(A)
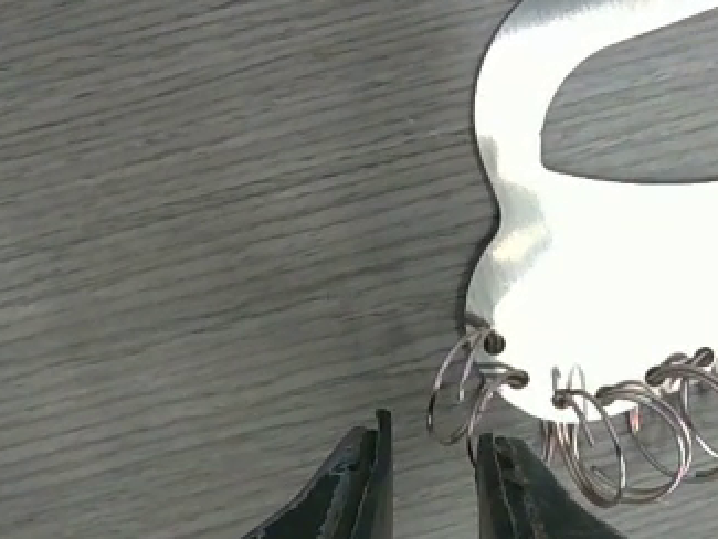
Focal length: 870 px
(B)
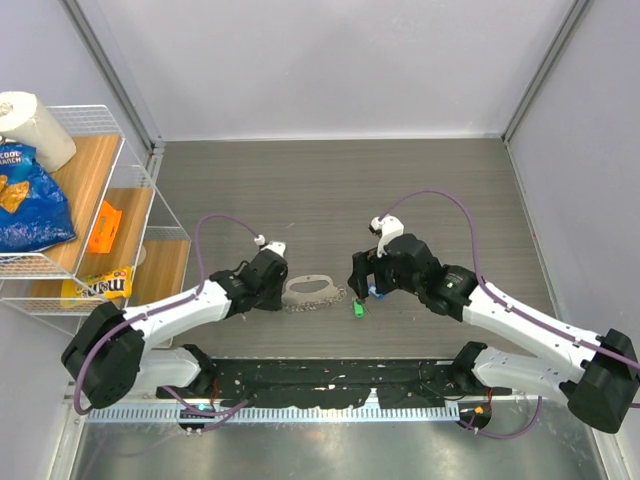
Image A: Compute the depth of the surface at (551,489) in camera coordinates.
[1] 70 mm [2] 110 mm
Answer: 2
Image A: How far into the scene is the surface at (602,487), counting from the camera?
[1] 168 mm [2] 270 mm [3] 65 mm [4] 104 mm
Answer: 1
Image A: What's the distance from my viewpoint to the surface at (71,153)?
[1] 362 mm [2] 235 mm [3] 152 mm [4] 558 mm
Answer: 3
